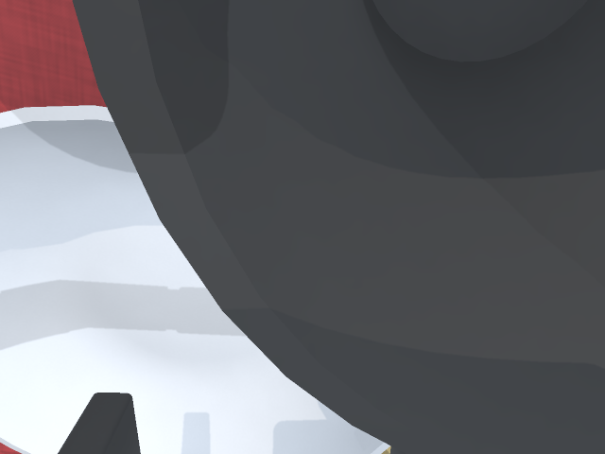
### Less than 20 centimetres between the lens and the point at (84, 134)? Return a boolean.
true

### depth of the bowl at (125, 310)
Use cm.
Close to 17.0 centimetres.

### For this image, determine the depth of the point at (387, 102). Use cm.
Close to 7.7 centimetres.

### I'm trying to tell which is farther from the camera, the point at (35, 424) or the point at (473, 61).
Farther: the point at (35, 424)

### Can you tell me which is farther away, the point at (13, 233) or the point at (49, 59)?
The point at (13, 233), it's more distant.

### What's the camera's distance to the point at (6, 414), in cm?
About 16.8 centimetres from the camera.

